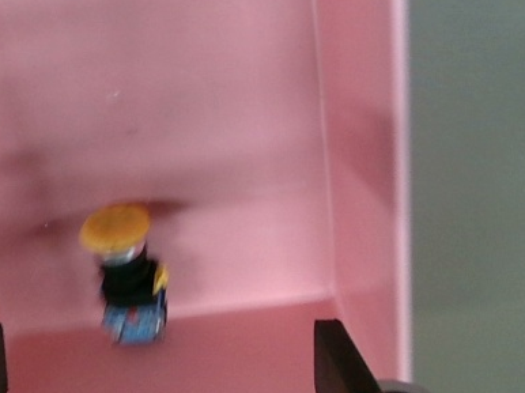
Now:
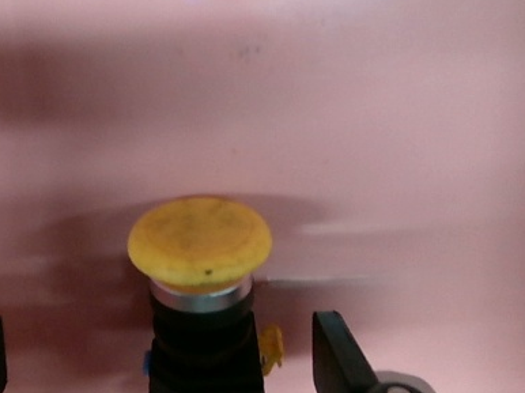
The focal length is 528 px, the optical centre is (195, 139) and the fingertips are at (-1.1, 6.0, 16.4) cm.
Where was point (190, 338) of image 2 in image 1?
[118, 276]
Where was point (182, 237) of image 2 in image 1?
[105, 225]
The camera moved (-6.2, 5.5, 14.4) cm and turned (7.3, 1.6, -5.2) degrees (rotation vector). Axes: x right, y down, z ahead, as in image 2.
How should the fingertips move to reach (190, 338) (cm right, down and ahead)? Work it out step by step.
Match in image 1: (118, 276)
Lens distortion: small
Corrected for the turn = (118, 276) rotated by (-7.3, -1.6, 5.2) degrees = (83, 343)
Shift in x = 83 - 190 = -107 px
Pixels from centre = 83 - 195 = -112 px
Depth = (focal length * move right - pixels from centre * move ahead) / shift = (528 * (-6.2) - (-112) * 14.4) / (-107) = (-3273.6 - (-1612.8)) / (-107) = -1660.8 / (-107) = 15.5 cm
Right of the camera = (x - centre x) * depth / focal length = (190 - 195) * 15.5 / 528 = -0.1 cm
Down from the camera = (y - centre y) * depth / focal length = (338 - 139) * 15.5 / 528 = 5.8 cm
Offset = (right, down, depth) - fingertips = (-0.1, 5.8, 15.5) - (-1.1, 6.0, 16.4) = (1.0, -0.2, -0.9) cm
Between the fingers? yes
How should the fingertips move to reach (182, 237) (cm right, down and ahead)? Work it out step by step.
Match in image 1: (105, 225)
Lens distortion: small
Corrected for the turn = (105, 225) rotated by (-7.3, -1.6, 5.2) degrees = (76, 287)
Shift in x = 76 - 182 = -106 px
Pixels from centre = 76 - 195 = -119 px
Depth = (focal length * move right - pixels from centre * move ahead) / shift = (528 * (-6.2) - (-119) * 14.4) / (-106) = (-3273.6 - (-1713.6)) / (-106) = -1560 / (-106) = 14.7 cm
Right of the camera = (x - centre x) * depth / focal length = (182 - 195) * 14.7 / 528 = -0.4 cm
Down from the camera = (y - centre y) * depth / focal length = (237 - 139) * 14.7 / 528 = 2.7 cm
Offset = (right, down, depth) - fingertips = (-0.4, 2.7, 14.7) - (-1.1, 6.0, 16.4) = (0.7, -3.3, -1.7) cm
Between the fingers? no
